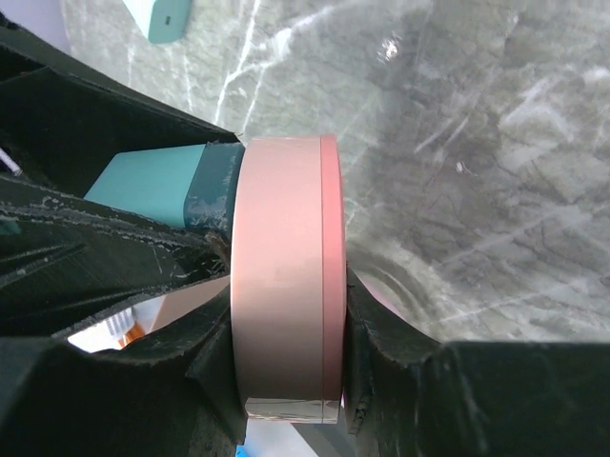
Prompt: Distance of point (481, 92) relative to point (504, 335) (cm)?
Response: 11.5 cm

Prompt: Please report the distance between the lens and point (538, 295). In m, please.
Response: 0.161 m

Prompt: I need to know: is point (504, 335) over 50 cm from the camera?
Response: nope

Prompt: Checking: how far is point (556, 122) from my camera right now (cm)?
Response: 13.1 cm

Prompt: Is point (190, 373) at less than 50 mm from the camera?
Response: nope

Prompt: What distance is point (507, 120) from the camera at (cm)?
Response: 14.2 cm

